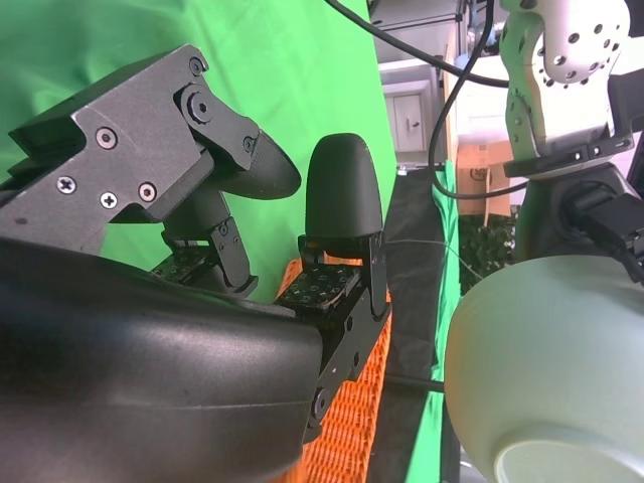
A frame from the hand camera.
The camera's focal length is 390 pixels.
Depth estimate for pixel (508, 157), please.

2258 millimetres

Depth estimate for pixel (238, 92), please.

339 millimetres

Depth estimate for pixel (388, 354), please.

977 millimetres

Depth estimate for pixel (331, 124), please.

561 millimetres

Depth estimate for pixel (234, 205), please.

348 millimetres

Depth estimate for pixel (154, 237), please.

261 millimetres

